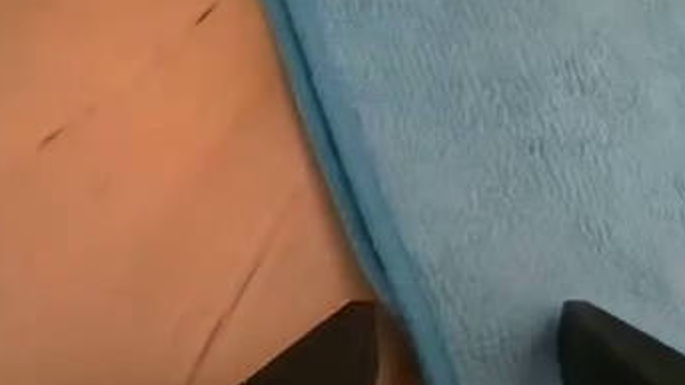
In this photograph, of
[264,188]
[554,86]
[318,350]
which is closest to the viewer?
[318,350]

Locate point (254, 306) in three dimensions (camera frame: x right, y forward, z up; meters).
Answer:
(-0.013, 0.099, -0.017)

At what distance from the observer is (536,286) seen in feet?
0.38

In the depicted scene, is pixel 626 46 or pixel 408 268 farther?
pixel 626 46

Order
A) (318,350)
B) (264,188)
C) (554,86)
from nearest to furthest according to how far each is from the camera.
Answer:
(318,350) → (264,188) → (554,86)

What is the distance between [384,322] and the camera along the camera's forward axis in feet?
0.35

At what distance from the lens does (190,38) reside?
11.0 cm

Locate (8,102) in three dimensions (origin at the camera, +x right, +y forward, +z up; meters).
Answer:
(-0.047, 0.099, 0.013)

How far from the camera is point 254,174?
0.11m

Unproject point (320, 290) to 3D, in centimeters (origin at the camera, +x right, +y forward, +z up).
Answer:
(-0.3, 10.3, -1.5)

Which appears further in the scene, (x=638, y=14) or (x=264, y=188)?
(x=638, y=14)

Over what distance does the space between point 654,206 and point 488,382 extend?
5.4cm

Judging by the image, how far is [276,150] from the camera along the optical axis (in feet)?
0.35

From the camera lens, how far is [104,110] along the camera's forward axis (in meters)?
0.10

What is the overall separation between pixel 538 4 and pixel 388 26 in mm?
36

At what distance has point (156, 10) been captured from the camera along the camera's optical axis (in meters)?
0.11

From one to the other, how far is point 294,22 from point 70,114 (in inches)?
1.57

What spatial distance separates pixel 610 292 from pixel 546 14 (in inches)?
2.35

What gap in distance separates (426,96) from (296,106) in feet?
0.08

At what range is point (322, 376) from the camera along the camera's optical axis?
0.08 meters

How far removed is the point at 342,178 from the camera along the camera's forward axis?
11.1cm

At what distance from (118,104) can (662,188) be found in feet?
0.34

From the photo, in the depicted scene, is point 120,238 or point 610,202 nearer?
point 120,238
